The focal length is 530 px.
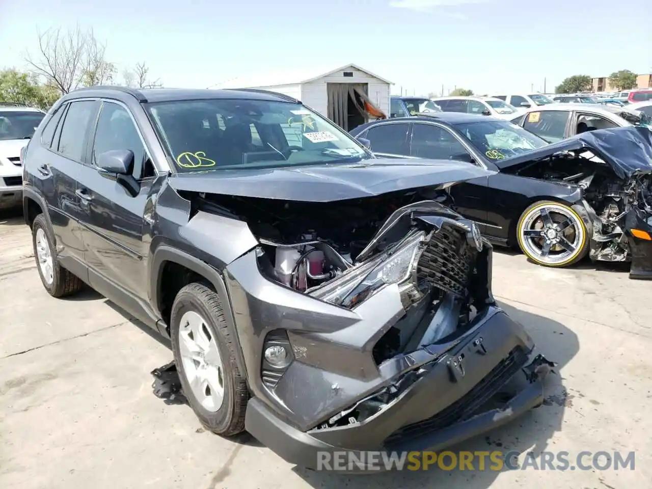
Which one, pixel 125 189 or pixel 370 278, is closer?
pixel 370 278

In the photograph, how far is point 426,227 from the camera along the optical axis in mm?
2662

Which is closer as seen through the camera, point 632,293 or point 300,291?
point 300,291

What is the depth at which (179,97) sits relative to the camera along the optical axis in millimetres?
3762

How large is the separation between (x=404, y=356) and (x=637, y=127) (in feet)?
18.0

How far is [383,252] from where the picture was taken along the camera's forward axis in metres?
2.61

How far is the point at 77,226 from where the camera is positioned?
4141 mm

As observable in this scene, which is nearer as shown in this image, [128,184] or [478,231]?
[478,231]

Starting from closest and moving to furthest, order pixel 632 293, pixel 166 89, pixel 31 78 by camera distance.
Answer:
pixel 166 89 < pixel 632 293 < pixel 31 78

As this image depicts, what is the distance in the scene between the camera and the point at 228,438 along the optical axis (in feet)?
9.66

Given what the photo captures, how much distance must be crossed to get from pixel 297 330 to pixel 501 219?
14.6ft

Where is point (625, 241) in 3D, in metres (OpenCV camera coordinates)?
(2.99, -0.03, 5.29)

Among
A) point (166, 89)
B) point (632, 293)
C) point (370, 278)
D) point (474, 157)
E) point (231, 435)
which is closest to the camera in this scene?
point (370, 278)

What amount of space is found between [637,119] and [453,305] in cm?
909

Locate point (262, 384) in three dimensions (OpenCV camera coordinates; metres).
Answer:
(-0.30, 0.65, 2.46)

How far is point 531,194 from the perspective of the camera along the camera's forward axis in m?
5.87

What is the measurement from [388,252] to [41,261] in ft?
13.9

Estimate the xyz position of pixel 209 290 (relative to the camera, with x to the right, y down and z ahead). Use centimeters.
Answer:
(-62, 24, 283)

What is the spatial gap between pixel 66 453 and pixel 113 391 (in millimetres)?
640

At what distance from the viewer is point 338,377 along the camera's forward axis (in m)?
2.27

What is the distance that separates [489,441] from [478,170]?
152 centimetres

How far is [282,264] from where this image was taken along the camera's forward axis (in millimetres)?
2680

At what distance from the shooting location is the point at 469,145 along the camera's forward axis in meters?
6.39
